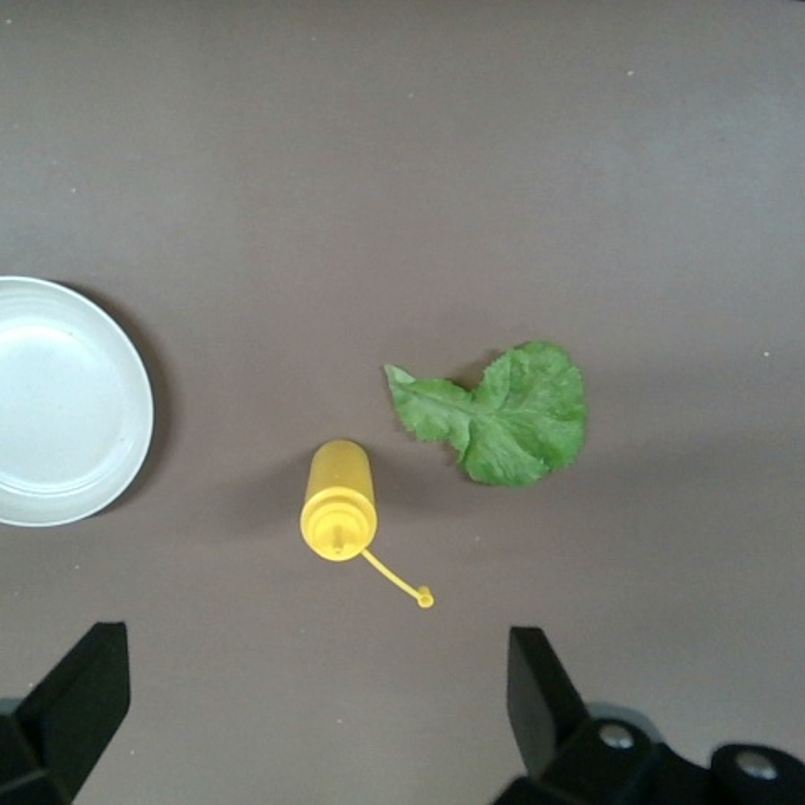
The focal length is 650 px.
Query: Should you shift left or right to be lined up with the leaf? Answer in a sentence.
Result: That's right.
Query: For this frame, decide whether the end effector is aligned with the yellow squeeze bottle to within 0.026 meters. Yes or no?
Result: No
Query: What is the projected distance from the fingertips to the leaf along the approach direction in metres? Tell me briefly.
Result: Around 0.365 meters to go.
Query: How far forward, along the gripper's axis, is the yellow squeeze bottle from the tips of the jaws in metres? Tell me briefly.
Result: Approximately 0.226 meters.
